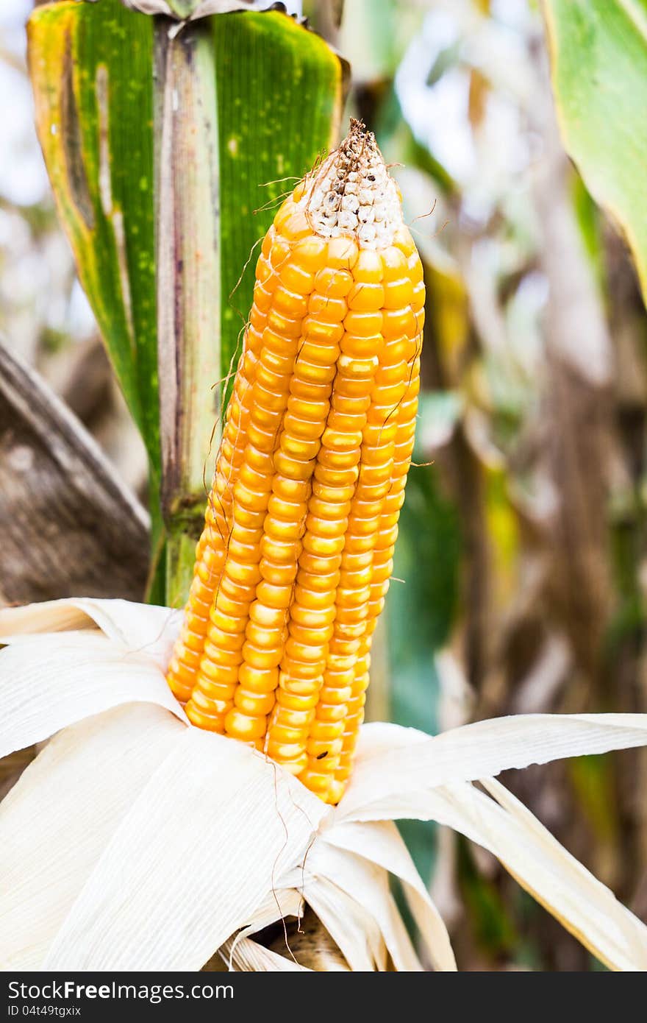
How far does the camera sit from the spot at (292, 566)?
31.5 cm.
Find the real distance, not the image one, between the spot at (52, 90) and the corn cob at (311, 474).
17.4 cm.
distance the spot at (292, 566) and the spot at (363, 417)
4.8 cm.
